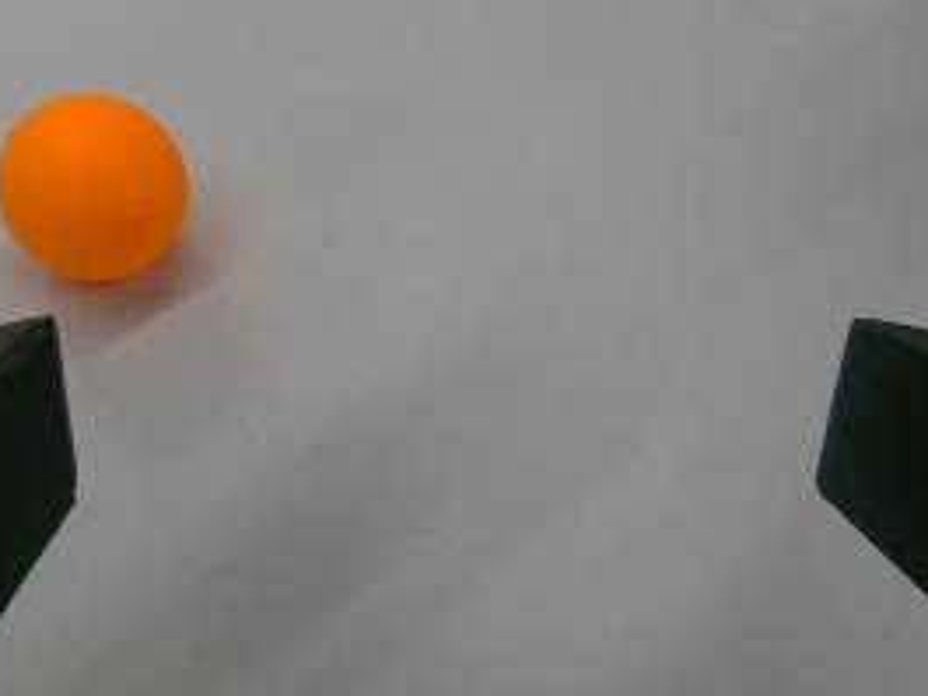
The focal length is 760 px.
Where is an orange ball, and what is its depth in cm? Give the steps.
Pixel: (92, 180)
Edge pixels: (92, 96), (92, 281)
Size in the image = 281 - 96 = 185 px
Physical size ~ 3.9 cm
Depth = focal length * physical size / size in the image = 760 * 3.9 / 185 = 16.0 cm
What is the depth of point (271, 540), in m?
0.154
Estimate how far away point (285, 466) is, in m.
0.162
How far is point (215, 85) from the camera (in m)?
0.215
